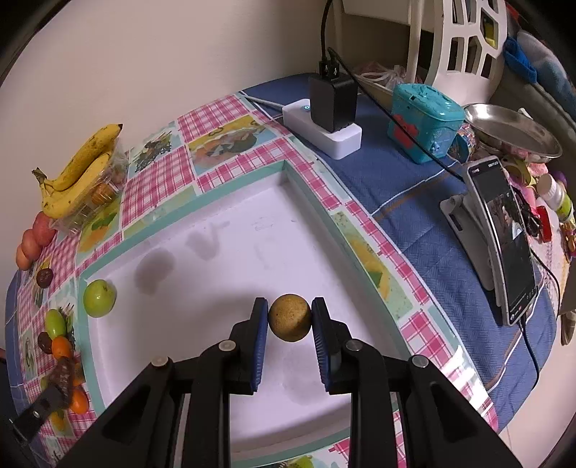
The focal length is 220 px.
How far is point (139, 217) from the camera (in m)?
0.23
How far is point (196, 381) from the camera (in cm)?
5.6
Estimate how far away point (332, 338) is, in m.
0.08
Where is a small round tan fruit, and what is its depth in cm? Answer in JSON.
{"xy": [290, 317], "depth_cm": 10.8}
